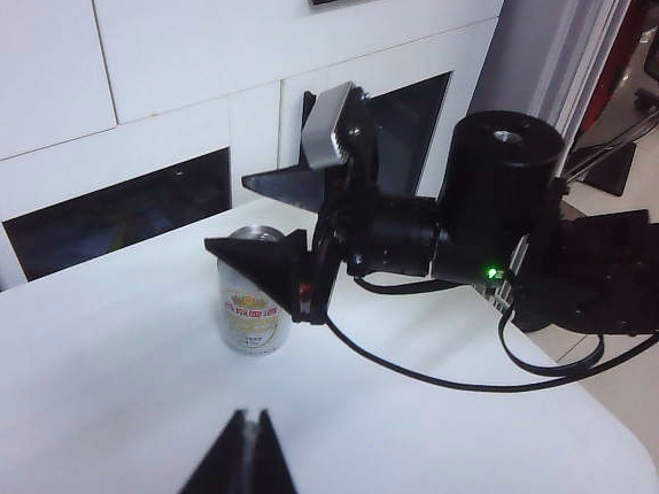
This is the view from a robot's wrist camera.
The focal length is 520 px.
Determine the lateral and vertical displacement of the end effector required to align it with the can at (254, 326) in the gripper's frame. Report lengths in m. left by 0.034m and down by 0.218m
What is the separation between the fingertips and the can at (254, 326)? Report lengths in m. 0.358m
